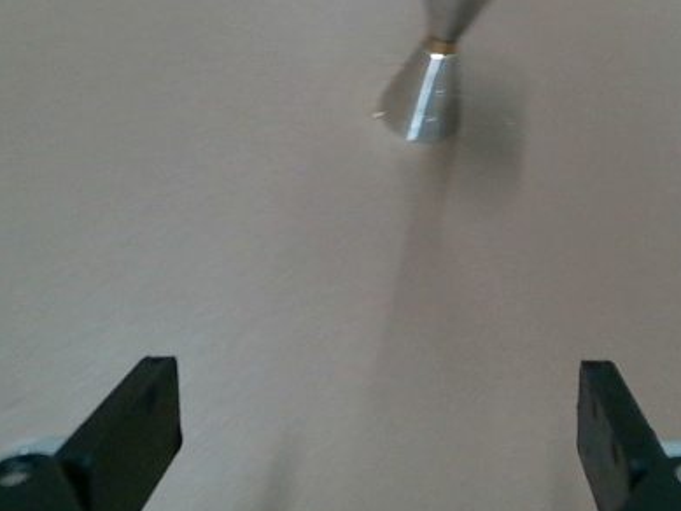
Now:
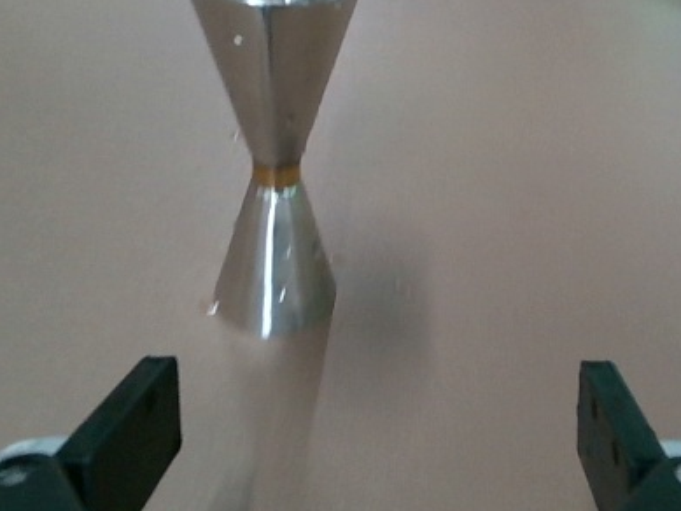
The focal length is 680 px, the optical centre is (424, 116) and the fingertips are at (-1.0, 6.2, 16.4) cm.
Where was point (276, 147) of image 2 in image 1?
[449, 31]
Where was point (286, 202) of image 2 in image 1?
[445, 62]
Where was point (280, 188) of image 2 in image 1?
[445, 54]
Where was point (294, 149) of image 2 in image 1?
[460, 33]
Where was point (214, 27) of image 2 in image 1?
out of view
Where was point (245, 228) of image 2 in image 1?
[412, 70]
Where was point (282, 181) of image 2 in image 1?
[447, 50]
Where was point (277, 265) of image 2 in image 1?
[430, 99]
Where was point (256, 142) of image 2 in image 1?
[436, 26]
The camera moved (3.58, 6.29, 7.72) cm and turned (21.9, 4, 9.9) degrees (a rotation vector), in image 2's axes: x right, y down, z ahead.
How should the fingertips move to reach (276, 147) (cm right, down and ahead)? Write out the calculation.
Match in image 1: (449, 31)
Lens distortion: small
With the camera's turn undone = (449, 31) rotated by (-21.9, -4, -9.9) degrees = (409, 295)
Parallax in y = 295 - 147 = 148 px
Pixels from centre = 295 - 116 = 179 px
Depth = (focal length * move down - pixels from centre * move ahead) / parallax = (680 * 6.29 - 179 * 7.72) / 148 = (4277.2 - 1381.88) / 148 = 2895.32 / 148 = 19.6 cm
Right of the camera = (x - centre x) * depth / focal length = (276 - 424) * 19.6 / 680 = -4.3 cm
Down from the camera = (y - centre y) * depth / focal length = (147 - 116) * 19.6 / 680 = 0.9 cm
From the fingertips = (right, down, depth) - fingertips = (-4.3, 0.9, 19.6) - (-1.0, 6.2, 16.4) = (-3.3, -5.3, 3.2) cm
Between the fingers? no
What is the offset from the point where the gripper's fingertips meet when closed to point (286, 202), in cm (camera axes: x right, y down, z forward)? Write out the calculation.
Match in image 1: (445, 62)
Lens distortion: small
With the camera's turn undone = (445, 62) rotated by (-21.9, -4, -9.9) degrees = (410, 329)
Parallax in y = 329 - 202 = 127 px
Pixels from centre = 329 - 116 = 213 px
Depth = (focal length * move down - pixels from centre * move ahead) / parallax = (680 * 6.29 - 213 * 7.72) / 127 = (4277.2 - 1644.36) / 127 = 2632.84 / 127 = 20.7 cm
Right of the camera = (x - centre x) * depth / focal length = (286 - 424) * 20.7 / 680 = -4.2 cm
Down from the camera = (y - centre y) * depth / focal length = (202 - 116) * 20.7 / 680 = 2.6 cm
From the fingertips = (right, down, depth) - fingertips = (-4.2, 2.6, 20.7) - (-1.0, 6.2, 16.4) = (-3.2, -3.6, 4.3) cm
Between the fingers? no
